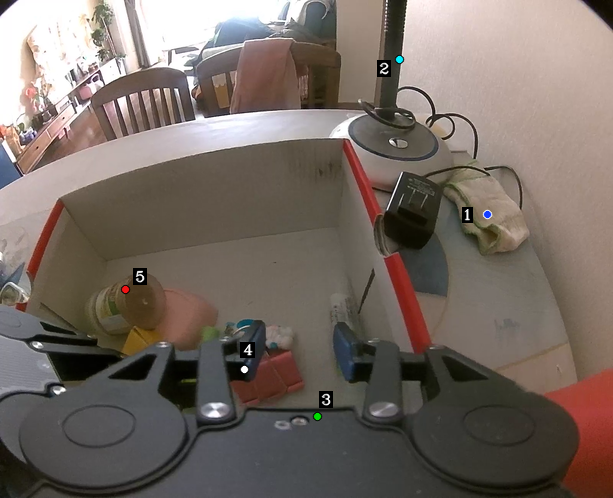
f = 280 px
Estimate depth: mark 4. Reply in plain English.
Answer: The distance between the camera and mark 4 comes out to 91 millimetres.
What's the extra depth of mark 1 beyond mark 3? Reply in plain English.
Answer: The depth of mark 1 exceeds that of mark 3 by 216 millimetres.
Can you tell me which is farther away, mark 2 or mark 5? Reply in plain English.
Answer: Checking mark 2 against mark 5, the farther from the camera turns out to be mark 2.
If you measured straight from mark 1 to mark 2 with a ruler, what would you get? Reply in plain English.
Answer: The direct distance between mark 1 and mark 2 works out to 222 millimetres.
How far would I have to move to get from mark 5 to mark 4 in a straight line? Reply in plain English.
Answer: Taking depth into account, mark 5 and mark 4 are 142 millimetres apart.
